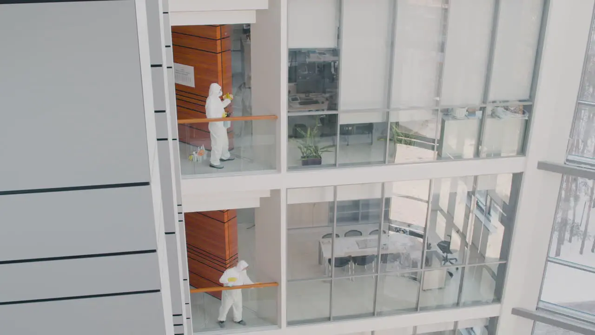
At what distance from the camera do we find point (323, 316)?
1047cm

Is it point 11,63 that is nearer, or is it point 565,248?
point 11,63

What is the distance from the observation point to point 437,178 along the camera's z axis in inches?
391

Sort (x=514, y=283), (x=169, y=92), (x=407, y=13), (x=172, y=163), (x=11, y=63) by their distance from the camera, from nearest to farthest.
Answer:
(x=11, y=63) < (x=172, y=163) < (x=169, y=92) < (x=407, y=13) < (x=514, y=283)

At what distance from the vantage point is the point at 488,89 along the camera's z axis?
9609 mm

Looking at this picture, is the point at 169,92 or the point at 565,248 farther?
the point at 565,248

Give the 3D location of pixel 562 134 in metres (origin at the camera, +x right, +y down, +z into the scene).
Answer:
(4.74, -0.60, 9.73)

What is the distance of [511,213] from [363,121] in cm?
351

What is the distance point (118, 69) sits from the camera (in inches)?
72.9

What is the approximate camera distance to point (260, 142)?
927 cm

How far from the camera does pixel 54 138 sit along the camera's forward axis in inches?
73.4

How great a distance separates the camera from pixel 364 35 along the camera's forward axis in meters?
9.08

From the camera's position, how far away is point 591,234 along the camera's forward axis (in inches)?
420

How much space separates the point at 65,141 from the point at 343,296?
912 centimetres

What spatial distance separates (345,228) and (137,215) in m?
8.20

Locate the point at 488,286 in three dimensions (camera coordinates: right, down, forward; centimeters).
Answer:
(386, 241, 1097)

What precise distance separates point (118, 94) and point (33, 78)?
267 mm

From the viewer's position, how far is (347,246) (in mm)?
10227

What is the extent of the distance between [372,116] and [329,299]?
3614 millimetres

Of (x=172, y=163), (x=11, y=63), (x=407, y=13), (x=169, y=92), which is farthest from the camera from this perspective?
(x=407, y=13)

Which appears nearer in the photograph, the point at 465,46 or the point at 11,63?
the point at 11,63

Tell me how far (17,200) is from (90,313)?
0.62 meters

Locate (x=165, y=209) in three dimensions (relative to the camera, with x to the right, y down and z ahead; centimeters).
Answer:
(-116, 37, 477)
